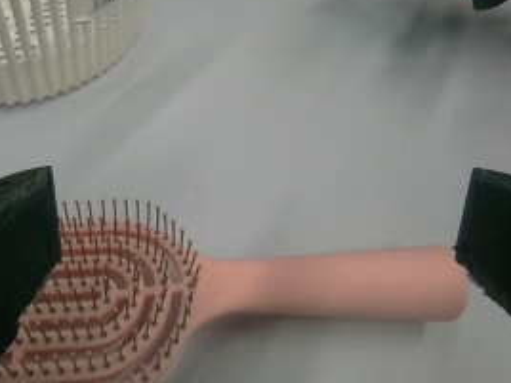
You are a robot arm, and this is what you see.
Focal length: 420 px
Judging by the image, which way, down or up, should the hairbrush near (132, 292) go to reach the white perforated basket near (0, 6)?
Answer: Up
The handle is fixed in place; which horizontal direction should the hairbrush be shifted to reach it?
Answer: Right
Does the handle measure under 4 centimetres across?
Answer: Yes
